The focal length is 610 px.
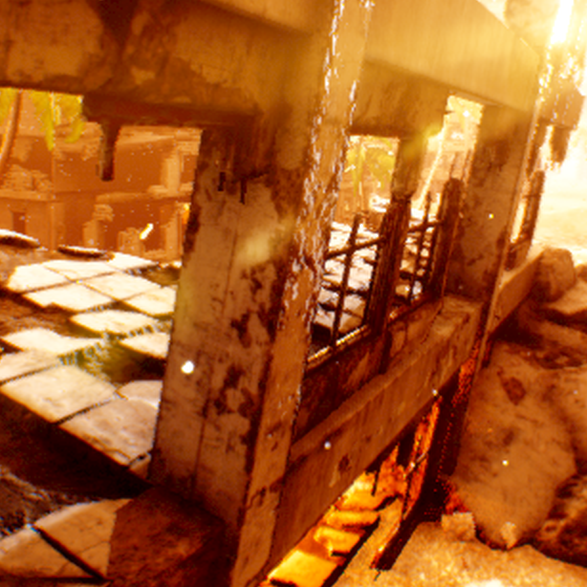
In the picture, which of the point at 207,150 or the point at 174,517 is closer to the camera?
the point at 207,150

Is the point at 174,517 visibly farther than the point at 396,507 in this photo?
No

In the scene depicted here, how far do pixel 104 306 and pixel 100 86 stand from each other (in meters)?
3.92

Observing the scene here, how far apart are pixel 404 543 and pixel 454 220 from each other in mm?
3966

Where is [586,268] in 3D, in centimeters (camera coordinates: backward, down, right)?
(-1213, -54, 604)

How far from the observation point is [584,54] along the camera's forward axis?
10.2 metres

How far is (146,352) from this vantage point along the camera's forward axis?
15.8 ft

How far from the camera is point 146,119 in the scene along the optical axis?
2126mm

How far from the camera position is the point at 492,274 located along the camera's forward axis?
7262 millimetres

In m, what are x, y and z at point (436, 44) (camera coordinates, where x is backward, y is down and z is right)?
(-3.71, -1.63, 0.94)

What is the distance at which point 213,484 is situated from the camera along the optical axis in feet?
10.7

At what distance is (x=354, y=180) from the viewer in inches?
1218

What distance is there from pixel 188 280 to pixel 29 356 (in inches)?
74.2

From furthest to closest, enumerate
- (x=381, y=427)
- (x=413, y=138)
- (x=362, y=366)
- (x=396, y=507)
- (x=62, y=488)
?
1. (x=396, y=507)
2. (x=381, y=427)
3. (x=362, y=366)
4. (x=413, y=138)
5. (x=62, y=488)

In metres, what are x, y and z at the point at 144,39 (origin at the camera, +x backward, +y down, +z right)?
(-1.90, -0.82, -0.47)

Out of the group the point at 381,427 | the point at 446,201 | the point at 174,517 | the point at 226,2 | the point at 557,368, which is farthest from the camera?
the point at 557,368

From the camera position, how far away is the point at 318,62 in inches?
98.8

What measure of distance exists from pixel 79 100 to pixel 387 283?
66.3ft

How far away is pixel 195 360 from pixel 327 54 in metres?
1.61

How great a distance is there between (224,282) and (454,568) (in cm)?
557

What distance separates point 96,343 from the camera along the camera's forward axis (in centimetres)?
488

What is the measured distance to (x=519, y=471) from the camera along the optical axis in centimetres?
818

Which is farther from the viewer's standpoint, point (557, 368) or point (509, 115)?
point (557, 368)
